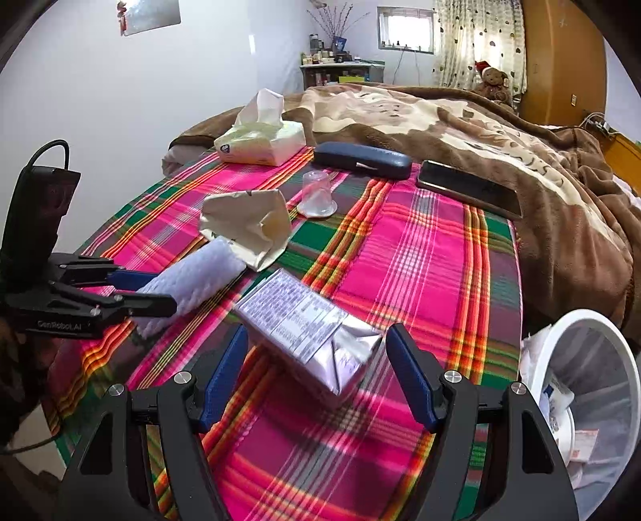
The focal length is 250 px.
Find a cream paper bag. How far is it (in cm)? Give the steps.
Location: (254, 223)
Edge pixels: (243, 191), (246, 264)
Size in the image = sqrt((246 - 243)^2 + (264 - 191)^2) = 73 px
Actual size ≈ 6.4 cm
Depth = focal length * actual size / size in the image = 250 * 6.4 / 73 = 21.9 cm
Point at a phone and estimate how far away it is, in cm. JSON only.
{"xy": [475, 190], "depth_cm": 26.9}
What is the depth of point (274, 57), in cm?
151.1
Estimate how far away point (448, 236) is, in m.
0.226
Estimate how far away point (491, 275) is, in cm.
18.6
